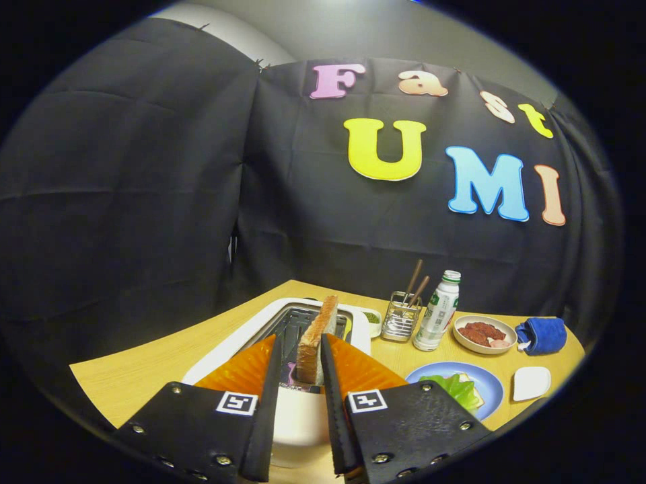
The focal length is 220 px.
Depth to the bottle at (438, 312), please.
roughly 0.368 meters
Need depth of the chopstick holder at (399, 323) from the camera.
roughly 0.425 meters
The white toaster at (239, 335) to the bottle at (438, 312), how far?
roughly 0.373 meters
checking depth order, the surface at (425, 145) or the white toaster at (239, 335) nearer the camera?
the white toaster at (239, 335)
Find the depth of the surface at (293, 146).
roughly 0.806 meters
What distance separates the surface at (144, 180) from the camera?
roughly 0.470 meters
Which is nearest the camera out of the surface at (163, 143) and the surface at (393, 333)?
the surface at (393, 333)
